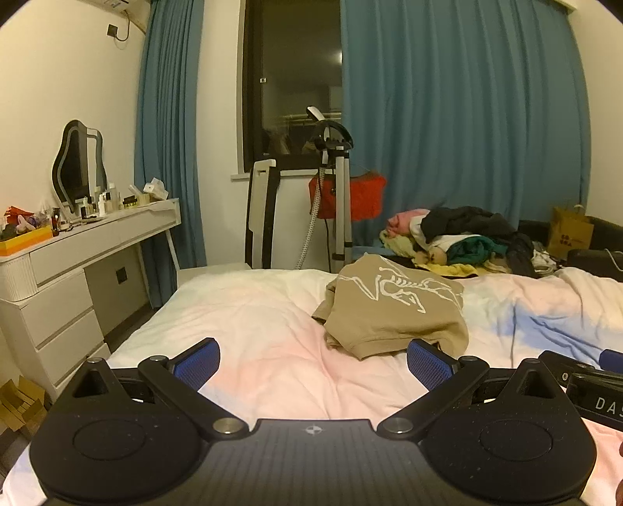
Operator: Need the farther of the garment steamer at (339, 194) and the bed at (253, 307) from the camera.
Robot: The garment steamer
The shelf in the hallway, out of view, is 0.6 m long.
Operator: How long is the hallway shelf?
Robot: The hallway shelf is 0.6 m long.
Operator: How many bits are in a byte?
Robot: Eight bits
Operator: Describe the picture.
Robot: A black gripper faces a bed with a folded garment and a heap of clothes, with a white dressing table and mirror on the left.
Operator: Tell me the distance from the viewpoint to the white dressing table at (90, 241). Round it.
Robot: Approx. 0.97 m
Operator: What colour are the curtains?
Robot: Greyish blue
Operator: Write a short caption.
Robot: A bedroom with laundry waiting on the bed.
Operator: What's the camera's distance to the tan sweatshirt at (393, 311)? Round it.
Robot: Approx. 0.44 m
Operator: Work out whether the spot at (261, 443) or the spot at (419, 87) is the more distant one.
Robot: The spot at (419, 87)
